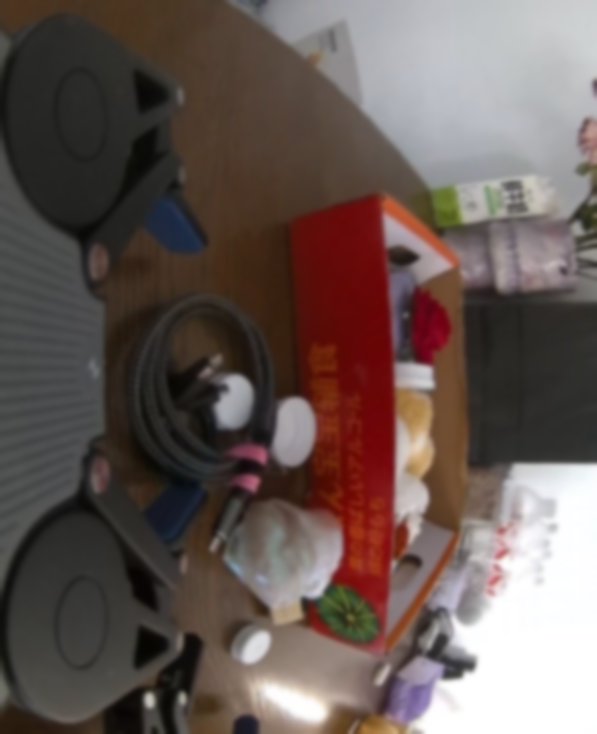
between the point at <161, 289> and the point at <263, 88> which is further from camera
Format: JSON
{"answer": "point at <263, 88>"}
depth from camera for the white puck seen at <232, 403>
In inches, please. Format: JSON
{"answer_in": 7.2}
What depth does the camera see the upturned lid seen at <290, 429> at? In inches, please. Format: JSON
{"answer_in": 8.4}
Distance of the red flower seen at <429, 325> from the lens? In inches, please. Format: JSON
{"answer_in": 10.4}
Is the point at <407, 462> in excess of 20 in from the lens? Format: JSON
{"answer": false}
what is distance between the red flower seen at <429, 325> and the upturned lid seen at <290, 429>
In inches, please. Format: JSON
{"answer_in": 5.3}
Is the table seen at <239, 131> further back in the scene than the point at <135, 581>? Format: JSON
{"answer": true}
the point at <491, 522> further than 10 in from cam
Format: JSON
{"answer": true}
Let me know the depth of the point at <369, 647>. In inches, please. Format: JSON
{"answer_in": 8.4}
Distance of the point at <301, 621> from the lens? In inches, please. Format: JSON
{"answer_in": 9.6}
